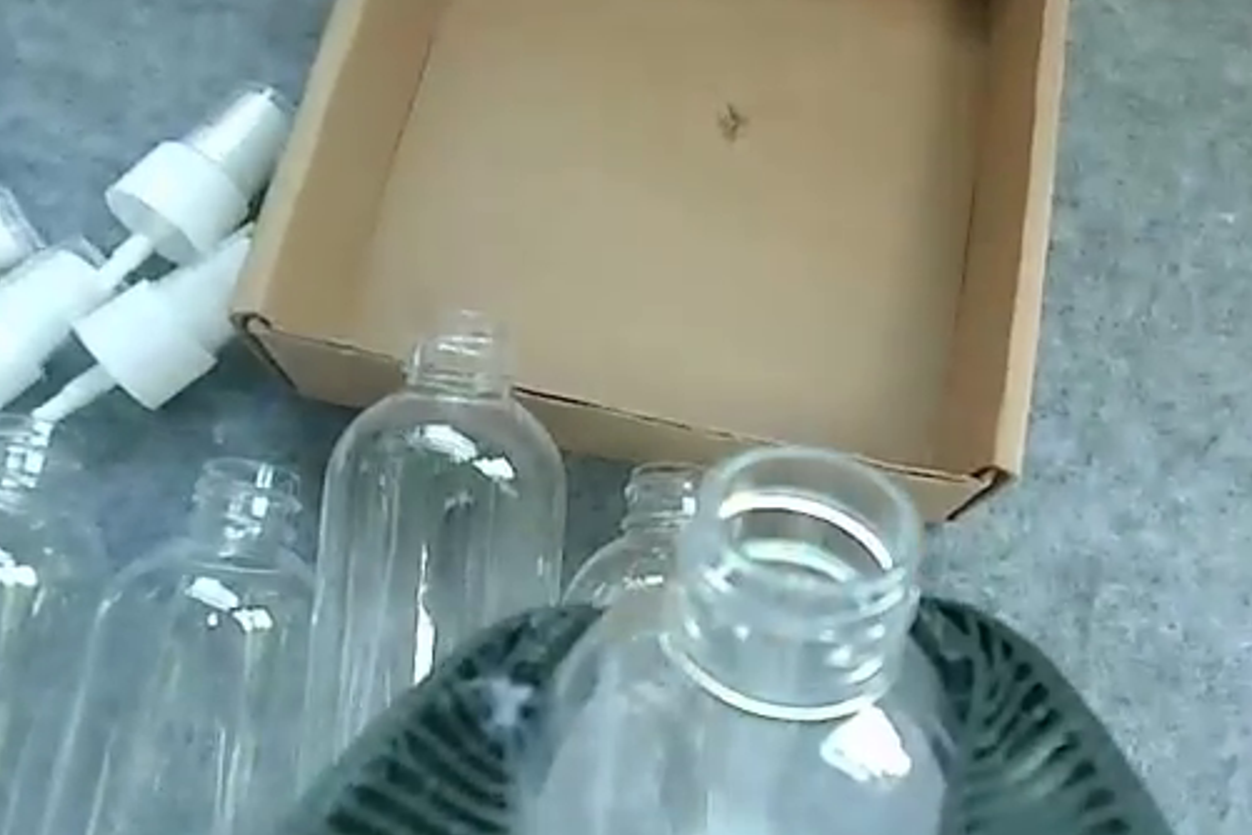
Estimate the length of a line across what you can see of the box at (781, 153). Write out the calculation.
Physical size ≈ 15.4 cm
Endpoints: (317, 64), (1050, 205)
Size in pixels = √((1050 − 317)² + (205 − 64)²) = 746 px
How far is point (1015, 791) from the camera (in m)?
0.093
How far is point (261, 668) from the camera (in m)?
0.226
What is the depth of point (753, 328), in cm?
26.6
